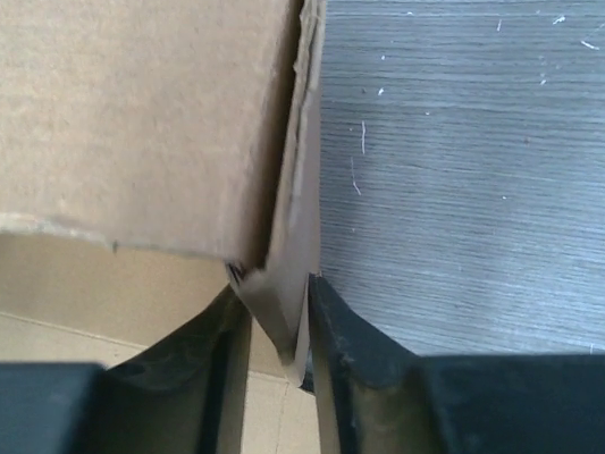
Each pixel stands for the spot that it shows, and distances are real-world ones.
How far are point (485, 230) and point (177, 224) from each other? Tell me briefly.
It's about 185 mm.
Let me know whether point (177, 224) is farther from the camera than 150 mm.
no
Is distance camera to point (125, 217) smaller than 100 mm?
yes
